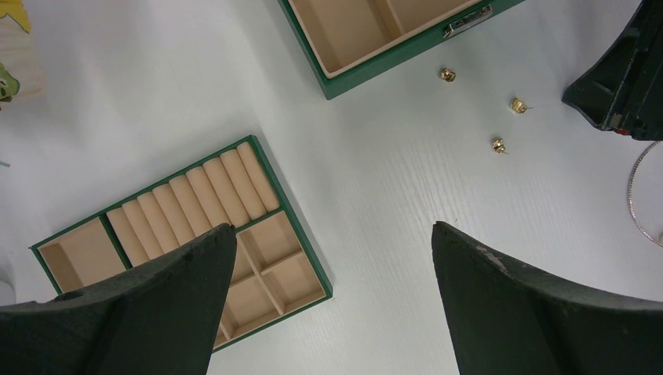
- Which way, left or right, should the green jewelry box at 224,191 be dragged across the image to reach the gold stud at 447,76?
(A) left
(B) right
- (B)
- Quick check: if the gripper pushes 200 mm straight ahead, do the fingertips stop short of the green jewelry box at 224,191?
(A) No
(B) Yes
- (A)
- In the displayed image, does the gold stud at 447,76 lie down or up relative to the green jewelry box at 224,191?
(A) up
(B) down
- (A)
